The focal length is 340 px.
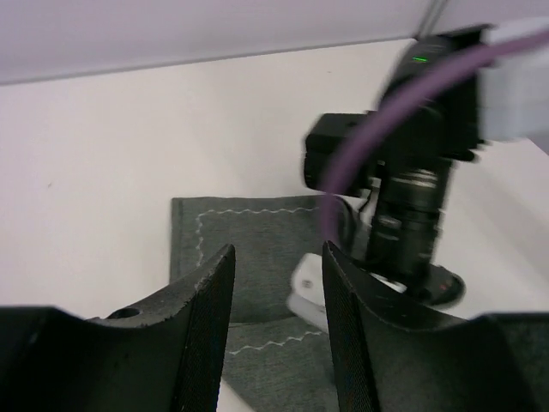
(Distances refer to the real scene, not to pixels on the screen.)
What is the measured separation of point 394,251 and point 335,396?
0.497 ft

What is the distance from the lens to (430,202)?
0.258 metres

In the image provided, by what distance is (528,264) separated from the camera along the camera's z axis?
451 mm

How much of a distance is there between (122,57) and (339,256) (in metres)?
0.559

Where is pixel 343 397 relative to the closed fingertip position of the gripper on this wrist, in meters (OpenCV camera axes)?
(0.020, 0.036, -0.053)

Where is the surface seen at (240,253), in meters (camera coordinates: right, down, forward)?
(-0.044, 0.053, 0.385)

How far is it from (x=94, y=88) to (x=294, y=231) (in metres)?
0.375

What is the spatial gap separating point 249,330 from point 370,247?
0.149 m

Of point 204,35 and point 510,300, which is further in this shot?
point 204,35

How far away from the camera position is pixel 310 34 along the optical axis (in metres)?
0.670

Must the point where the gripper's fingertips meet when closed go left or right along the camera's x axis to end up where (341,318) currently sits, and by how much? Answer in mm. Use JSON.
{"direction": "right", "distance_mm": 20}

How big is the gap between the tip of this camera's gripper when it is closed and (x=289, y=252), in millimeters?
249

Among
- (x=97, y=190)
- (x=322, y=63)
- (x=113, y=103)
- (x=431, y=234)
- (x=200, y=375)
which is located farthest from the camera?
(x=322, y=63)

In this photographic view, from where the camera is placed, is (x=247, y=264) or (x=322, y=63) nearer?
(x=247, y=264)

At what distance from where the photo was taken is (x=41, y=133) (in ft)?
1.438

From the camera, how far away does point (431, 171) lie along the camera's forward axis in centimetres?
25.0

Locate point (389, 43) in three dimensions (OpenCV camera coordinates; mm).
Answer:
(248, -371, 753)

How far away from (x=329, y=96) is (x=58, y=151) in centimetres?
42.7

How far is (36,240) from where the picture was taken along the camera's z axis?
1.162ft

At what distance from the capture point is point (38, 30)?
18.09 inches

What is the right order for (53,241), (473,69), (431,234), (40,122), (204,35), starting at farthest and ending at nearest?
1. (204,35)
2. (40,122)
3. (53,241)
4. (431,234)
5. (473,69)

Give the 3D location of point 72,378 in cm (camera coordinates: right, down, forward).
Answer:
(-2.4, 2.0, 3.9)

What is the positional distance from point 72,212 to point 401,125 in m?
0.360

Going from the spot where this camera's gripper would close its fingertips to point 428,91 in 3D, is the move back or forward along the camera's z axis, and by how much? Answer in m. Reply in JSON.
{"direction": "forward", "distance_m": 0.046}

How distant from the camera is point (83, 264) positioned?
348 mm

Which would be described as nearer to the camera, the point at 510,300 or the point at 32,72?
the point at 510,300

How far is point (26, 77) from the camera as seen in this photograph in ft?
1.620
